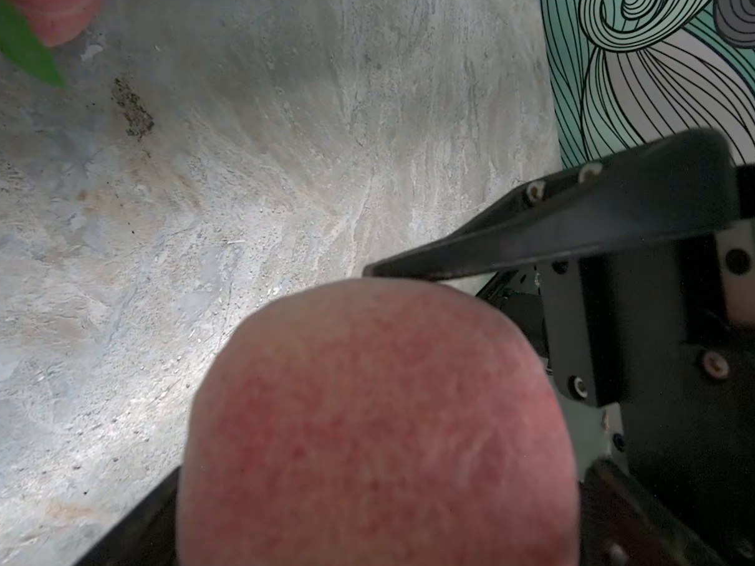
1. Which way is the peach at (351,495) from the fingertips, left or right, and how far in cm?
0.6 left
